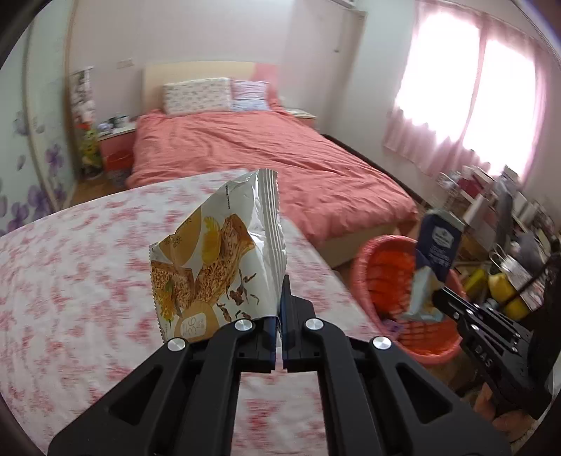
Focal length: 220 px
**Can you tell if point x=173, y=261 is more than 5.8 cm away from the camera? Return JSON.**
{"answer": true}

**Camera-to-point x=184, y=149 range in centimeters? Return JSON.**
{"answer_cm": 113.3}

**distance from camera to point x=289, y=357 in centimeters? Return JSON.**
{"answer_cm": 6.5}

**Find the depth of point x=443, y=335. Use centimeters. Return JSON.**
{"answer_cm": 31.0}

